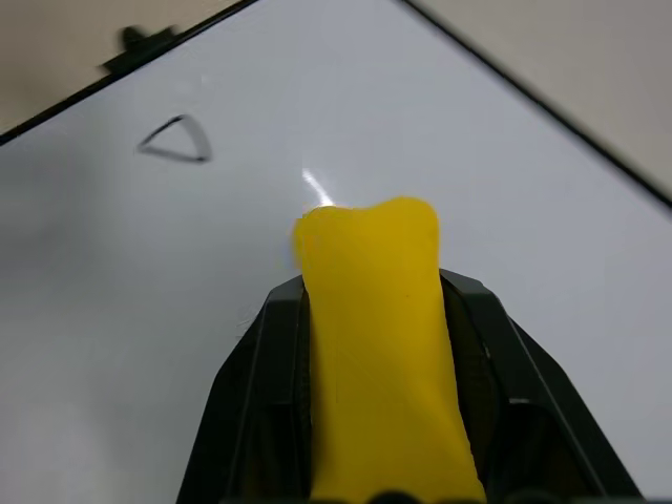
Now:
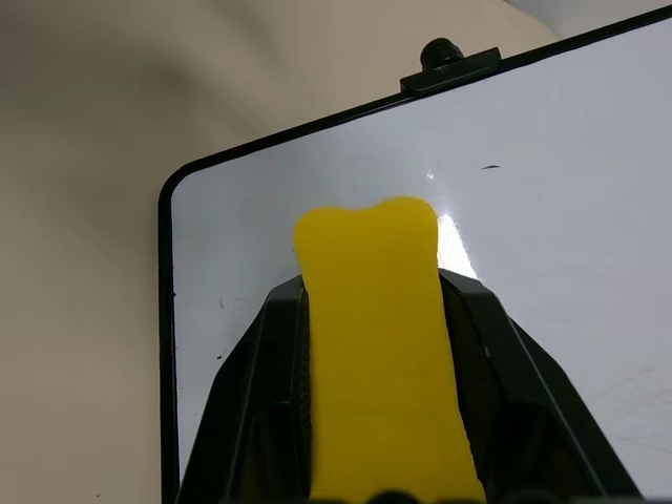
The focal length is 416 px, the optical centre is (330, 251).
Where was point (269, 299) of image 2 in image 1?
on the gripper
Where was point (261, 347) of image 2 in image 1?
on the gripper
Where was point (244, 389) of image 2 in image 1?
on the gripper
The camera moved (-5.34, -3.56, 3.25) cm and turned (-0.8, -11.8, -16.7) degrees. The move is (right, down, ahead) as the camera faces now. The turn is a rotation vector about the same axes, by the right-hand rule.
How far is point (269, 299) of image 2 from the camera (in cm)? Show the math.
In image 1: it moves with the camera, so can't triangulate
Estimated depth ≈ 8.7 cm
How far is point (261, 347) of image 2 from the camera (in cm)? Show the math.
In image 1: it moves with the camera, so can't triangulate
Estimated depth ≈ 7.3 cm
